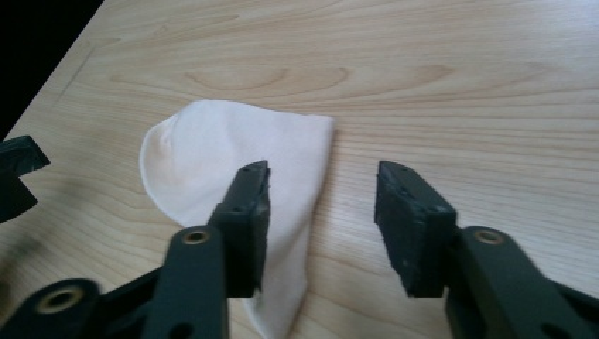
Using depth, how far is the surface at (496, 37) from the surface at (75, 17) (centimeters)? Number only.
54.2
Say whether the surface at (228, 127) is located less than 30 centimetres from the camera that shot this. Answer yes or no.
Yes.
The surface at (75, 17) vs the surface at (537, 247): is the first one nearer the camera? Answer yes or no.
No.
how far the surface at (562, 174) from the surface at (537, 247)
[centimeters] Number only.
2.7
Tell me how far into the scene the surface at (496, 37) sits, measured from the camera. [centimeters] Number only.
13.6
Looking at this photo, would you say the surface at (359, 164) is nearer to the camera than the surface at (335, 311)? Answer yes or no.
No.
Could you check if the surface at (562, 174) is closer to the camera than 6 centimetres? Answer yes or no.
No.
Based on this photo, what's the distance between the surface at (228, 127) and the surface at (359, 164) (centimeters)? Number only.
7.8
